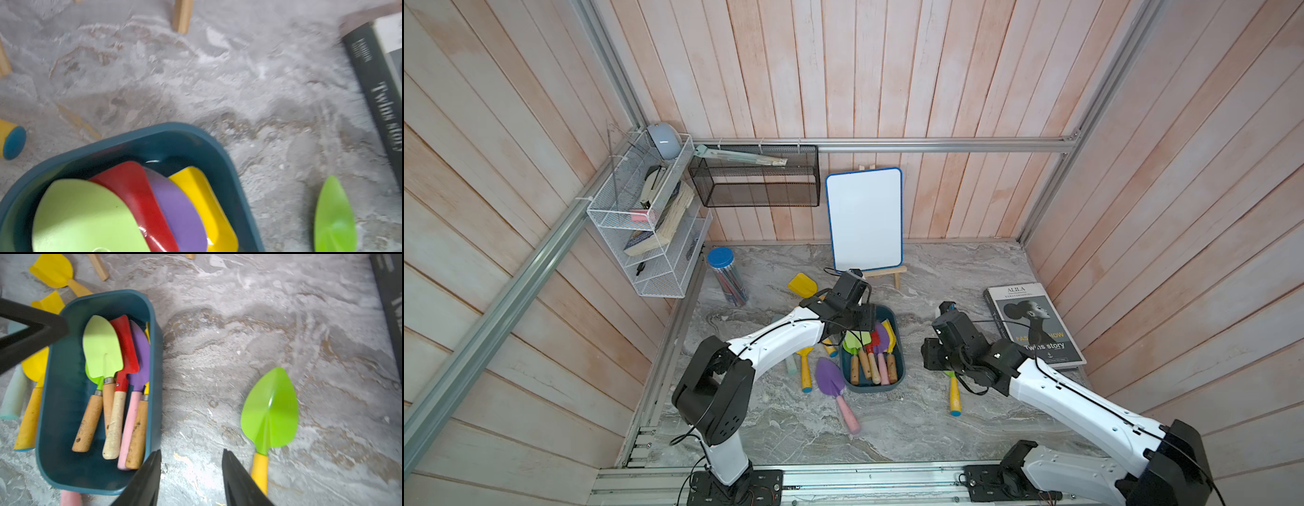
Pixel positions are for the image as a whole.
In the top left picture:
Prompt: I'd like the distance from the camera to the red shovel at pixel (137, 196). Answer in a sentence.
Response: The camera is 167 mm from the red shovel at pixel (137, 196).

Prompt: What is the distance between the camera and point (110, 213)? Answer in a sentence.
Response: Its depth is about 153 mm.

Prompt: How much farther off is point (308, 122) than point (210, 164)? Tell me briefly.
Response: By about 145 mm.

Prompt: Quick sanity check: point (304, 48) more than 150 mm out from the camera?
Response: yes

